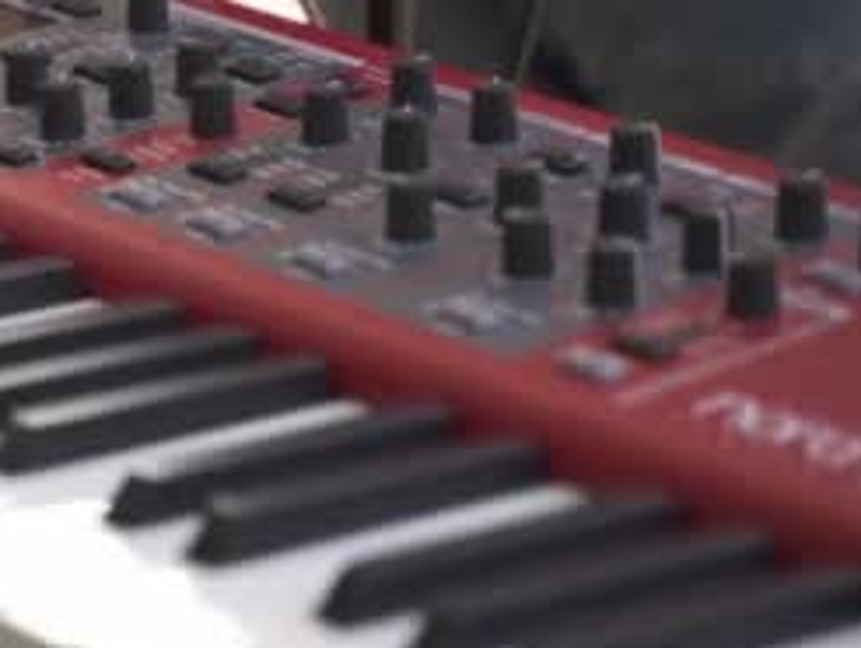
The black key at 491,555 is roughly 0.4 inches across.
